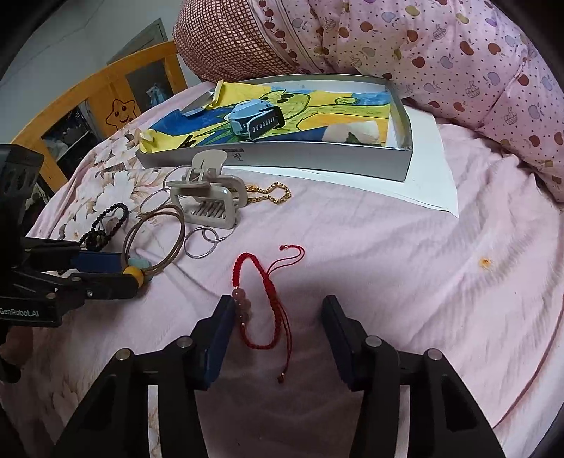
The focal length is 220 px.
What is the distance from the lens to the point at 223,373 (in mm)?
102

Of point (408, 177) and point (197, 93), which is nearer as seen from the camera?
point (408, 177)

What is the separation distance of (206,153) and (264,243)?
0.090 m

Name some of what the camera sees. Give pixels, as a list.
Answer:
- dotted pink quilt (476, 70)
- red braided bracelet (263, 281)
- gold chain (271, 193)

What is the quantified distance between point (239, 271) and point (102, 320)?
13.2 cm

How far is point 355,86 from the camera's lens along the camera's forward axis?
0.280 m

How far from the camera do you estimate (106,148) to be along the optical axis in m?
0.321

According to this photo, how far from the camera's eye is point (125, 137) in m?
0.343

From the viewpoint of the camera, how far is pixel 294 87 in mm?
323

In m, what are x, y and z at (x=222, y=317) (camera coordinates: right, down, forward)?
(-0.026, 0.034, 0.095)

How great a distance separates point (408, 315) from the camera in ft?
0.338

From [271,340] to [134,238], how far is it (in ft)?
0.538

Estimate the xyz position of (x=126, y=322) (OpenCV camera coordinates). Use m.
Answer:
(-0.114, 0.058, 0.126)

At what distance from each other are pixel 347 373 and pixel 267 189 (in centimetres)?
15.8

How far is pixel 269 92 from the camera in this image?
332 millimetres

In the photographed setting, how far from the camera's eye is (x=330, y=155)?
16.9 cm

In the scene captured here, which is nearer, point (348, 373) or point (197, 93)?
point (348, 373)

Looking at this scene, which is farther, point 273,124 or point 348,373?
point 273,124
